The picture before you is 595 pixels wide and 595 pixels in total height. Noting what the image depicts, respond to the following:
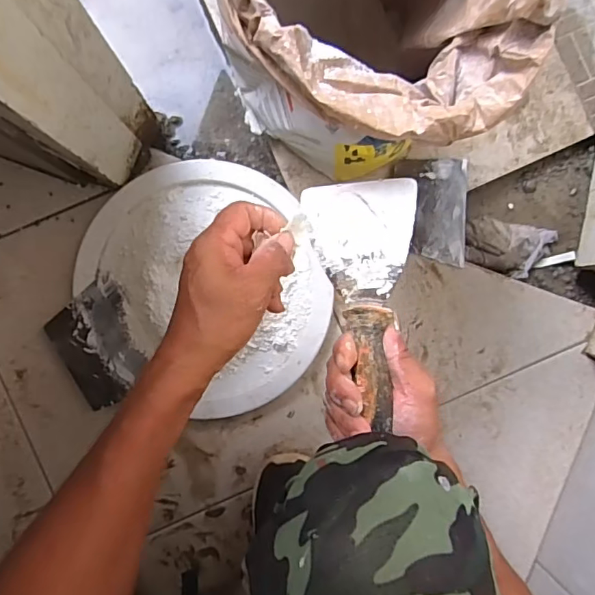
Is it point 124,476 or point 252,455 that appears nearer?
point 124,476

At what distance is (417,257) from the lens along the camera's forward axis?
25.18 inches

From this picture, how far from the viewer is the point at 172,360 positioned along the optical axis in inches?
13.23

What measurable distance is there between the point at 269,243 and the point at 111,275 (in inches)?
12.31

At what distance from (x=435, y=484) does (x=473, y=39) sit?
29.0 cm

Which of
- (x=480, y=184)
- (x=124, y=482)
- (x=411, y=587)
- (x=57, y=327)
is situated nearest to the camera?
(x=411, y=587)

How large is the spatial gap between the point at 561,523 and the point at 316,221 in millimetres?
522

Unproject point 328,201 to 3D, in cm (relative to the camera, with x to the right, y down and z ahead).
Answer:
(2.4, -7.4, 39.5)

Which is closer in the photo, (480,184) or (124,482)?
(124,482)

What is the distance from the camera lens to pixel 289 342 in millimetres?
620

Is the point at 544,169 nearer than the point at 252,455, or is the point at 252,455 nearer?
the point at 252,455

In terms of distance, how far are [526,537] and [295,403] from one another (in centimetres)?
34.8

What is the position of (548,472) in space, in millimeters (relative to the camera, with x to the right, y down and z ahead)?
(322, 225, 653)

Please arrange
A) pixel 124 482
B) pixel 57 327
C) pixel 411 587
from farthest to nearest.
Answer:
1. pixel 57 327
2. pixel 124 482
3. pixel 411 587

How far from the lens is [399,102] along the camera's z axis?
0.34 m

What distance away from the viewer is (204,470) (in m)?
0.64

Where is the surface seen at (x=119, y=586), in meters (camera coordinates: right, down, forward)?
(-0.112, 0.182, 0.321)

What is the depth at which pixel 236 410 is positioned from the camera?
0.61 m

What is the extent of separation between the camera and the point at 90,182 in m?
0.62

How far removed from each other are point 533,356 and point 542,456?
12.9cm

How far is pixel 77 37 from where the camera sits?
413 mm

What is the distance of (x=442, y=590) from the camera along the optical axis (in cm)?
22.4

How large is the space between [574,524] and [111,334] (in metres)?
0.60
